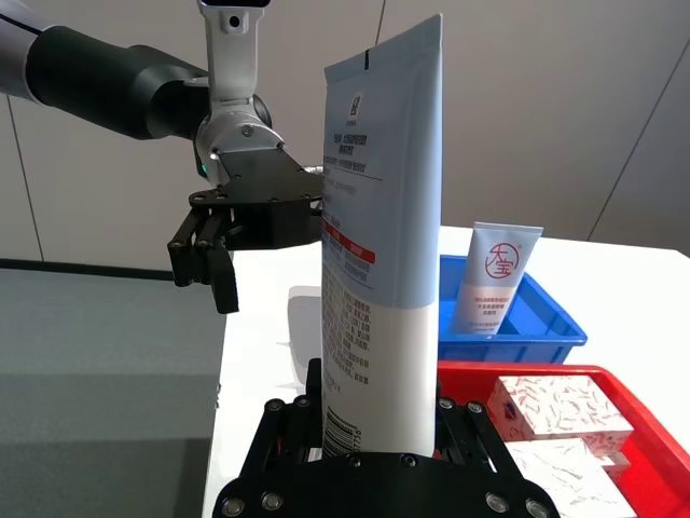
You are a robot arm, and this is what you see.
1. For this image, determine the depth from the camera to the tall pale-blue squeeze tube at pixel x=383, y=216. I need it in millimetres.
118 mm
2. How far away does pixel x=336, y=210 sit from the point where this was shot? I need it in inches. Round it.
5 in
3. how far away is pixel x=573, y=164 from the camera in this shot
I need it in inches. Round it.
60 in
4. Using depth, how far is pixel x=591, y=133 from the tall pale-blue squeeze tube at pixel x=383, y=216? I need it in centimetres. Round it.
165 cm
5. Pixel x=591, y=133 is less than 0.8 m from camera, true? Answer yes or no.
no
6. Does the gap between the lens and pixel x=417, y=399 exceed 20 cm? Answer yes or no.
no
